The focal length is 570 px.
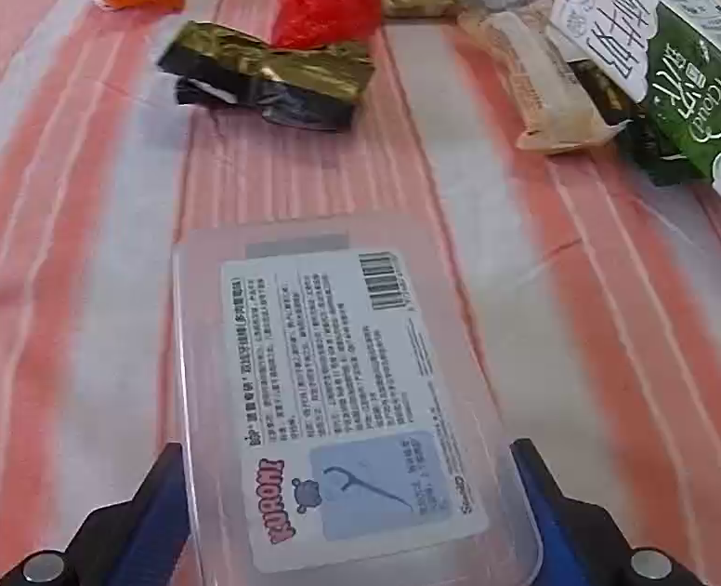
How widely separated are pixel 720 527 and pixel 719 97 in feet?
0.442

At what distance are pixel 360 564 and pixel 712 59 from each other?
18.0 centimetres

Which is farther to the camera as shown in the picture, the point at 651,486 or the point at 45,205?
the point at 45,205

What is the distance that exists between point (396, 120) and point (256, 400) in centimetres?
14.2

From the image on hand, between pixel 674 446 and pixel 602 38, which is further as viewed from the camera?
pixel 602 38

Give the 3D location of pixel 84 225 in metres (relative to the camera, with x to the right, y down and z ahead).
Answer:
(-0.091, -0.023, 0.172)

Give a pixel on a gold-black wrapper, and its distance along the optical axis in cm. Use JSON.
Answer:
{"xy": [268, 75], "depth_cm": 18.5}

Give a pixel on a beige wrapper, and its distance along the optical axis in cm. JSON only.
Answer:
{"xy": [538, 75], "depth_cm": 19.4}

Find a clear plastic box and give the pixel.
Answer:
(343, 429)

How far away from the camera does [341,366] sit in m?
0.107

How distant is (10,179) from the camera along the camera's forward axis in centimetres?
18.7

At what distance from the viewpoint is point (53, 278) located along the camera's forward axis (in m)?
0.159

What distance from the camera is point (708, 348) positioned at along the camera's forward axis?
15.4cm

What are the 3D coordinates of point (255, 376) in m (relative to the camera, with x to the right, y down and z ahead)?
(-0.019, 0.015, 0.104)

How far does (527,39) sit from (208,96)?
12.6cm

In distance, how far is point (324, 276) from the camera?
122mm

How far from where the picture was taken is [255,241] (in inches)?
5.05

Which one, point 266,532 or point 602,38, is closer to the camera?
point 266,532

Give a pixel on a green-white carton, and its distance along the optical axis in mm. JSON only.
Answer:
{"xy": [687, 66], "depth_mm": 163}

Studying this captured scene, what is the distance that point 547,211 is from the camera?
18.5cm

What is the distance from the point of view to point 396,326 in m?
0.115
